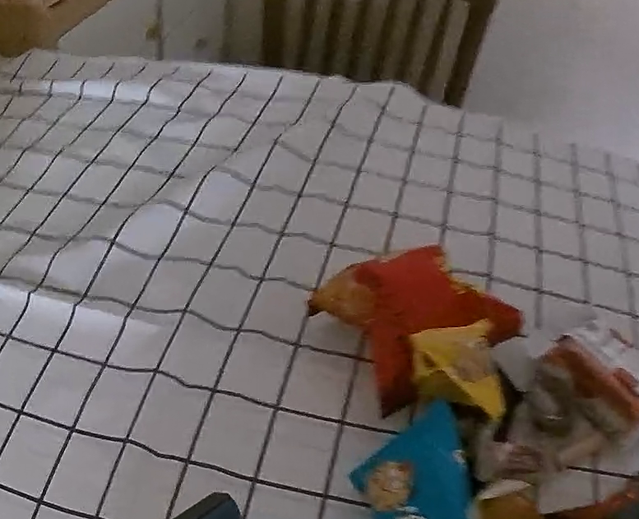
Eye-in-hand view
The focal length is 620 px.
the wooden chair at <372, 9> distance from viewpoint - 110.0cm.
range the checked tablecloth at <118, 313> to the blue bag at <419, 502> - 22.0cm.
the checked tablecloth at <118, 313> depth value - 37.1cm.
